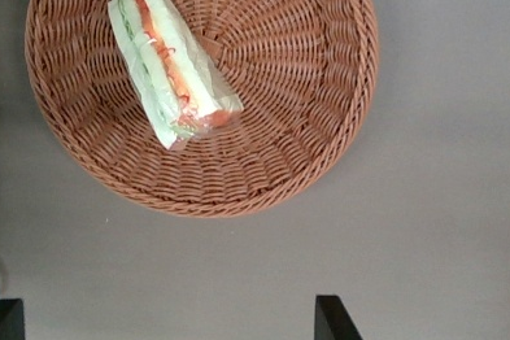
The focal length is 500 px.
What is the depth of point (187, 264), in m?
0.550
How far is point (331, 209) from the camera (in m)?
0.522
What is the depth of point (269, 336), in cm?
57.7
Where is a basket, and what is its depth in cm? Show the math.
Position in the image: (322, 1)
Opposite edges: (25, 44), (378, 44)
Span in pixels = 378 − 25 = 353 px
Actual span ≈ 29.5 cm
Depth = focal length × actual span / span in pixels = 500 × 29.5 / 353 = 41.8 cm
